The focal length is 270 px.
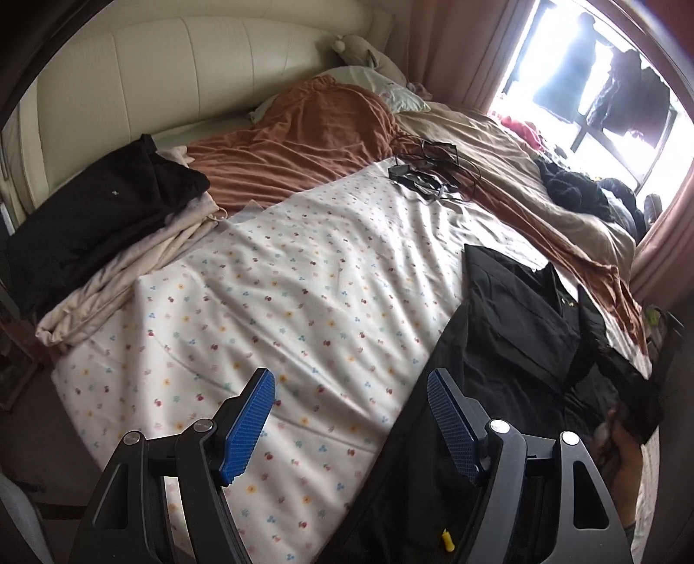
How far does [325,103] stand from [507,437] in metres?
0.853

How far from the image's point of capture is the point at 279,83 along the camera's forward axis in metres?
0.685

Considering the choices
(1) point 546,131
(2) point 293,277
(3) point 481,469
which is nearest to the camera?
(3) point 481,469

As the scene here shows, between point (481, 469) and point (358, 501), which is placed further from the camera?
point (358, 501)

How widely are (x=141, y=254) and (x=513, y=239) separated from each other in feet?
2.562

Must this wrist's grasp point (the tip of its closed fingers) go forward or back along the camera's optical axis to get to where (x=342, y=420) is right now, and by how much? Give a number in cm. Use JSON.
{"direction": "forward", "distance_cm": 10.4}

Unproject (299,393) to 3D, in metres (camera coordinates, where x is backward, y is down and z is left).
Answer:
(-0.239, 0.088, 0.046)

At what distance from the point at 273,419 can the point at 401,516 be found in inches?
5.73

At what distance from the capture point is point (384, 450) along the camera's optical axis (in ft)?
0.716

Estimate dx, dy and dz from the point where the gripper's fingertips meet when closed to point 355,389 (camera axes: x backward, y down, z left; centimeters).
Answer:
(-12.4, 5.3, -0.7)

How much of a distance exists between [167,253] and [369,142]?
626mm

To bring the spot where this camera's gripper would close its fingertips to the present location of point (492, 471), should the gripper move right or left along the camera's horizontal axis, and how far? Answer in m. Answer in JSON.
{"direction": "right", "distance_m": 0.039}

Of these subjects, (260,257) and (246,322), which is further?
(260,257)

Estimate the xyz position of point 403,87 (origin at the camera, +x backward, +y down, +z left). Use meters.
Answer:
(-0.739, -0.789, -0.206)

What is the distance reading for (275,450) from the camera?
200 millimetres

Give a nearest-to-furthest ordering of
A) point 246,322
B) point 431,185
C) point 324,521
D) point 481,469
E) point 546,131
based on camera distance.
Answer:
point 481,469, point 324,521, point 246,322, point 431,185, point 546,131

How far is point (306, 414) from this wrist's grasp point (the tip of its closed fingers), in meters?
0.128

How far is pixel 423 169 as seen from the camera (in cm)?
67.2

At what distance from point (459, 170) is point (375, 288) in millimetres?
607

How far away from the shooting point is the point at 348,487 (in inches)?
7.71

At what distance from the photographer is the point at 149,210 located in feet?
0.841

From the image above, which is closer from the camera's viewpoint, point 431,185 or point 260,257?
point 260,257

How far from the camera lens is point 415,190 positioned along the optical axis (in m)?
0.582

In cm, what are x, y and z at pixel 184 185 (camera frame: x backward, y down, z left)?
(-30.2, -16.5, 23.4)

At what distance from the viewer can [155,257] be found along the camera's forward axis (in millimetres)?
260

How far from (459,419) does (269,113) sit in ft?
2.825

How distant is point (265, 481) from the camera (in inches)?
7.08
